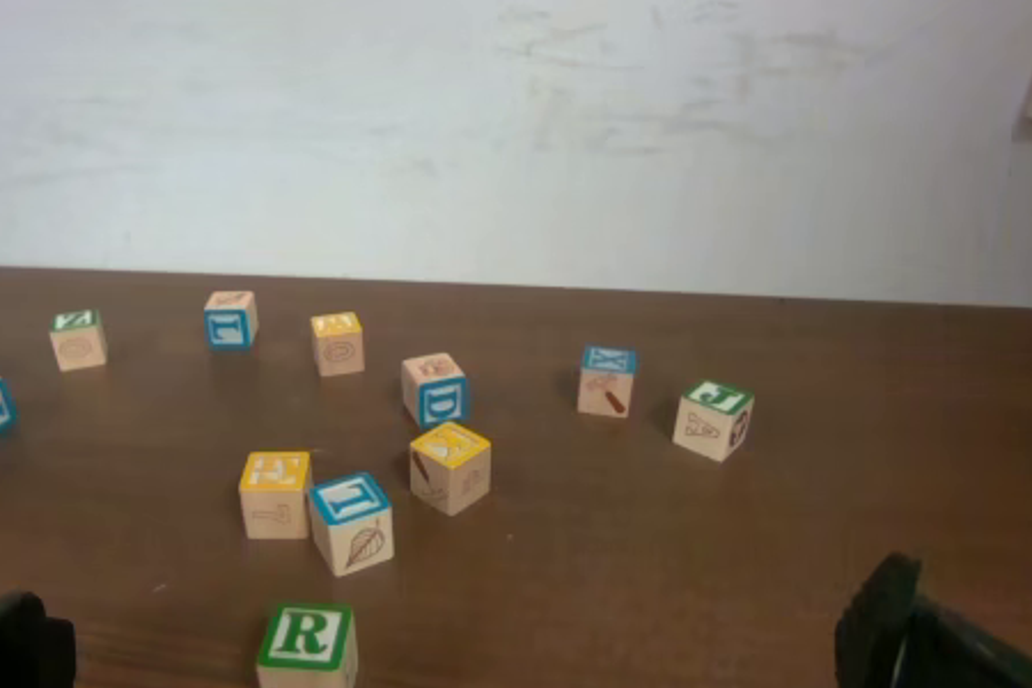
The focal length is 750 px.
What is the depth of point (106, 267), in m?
0.670
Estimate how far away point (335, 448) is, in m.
0.425
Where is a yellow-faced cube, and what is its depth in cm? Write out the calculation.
Pixel: (448, 450)
Edges: (450, 423), (450, 514)
Span in pixels = 514 − 423 = 91 px
Real span ≈ 4.6 cm
Distance from the camera = focal length × real span ÷ span in pixels = 750 × 4.6 ÷ 91 = 37.9 cm
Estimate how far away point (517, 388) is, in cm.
48.0
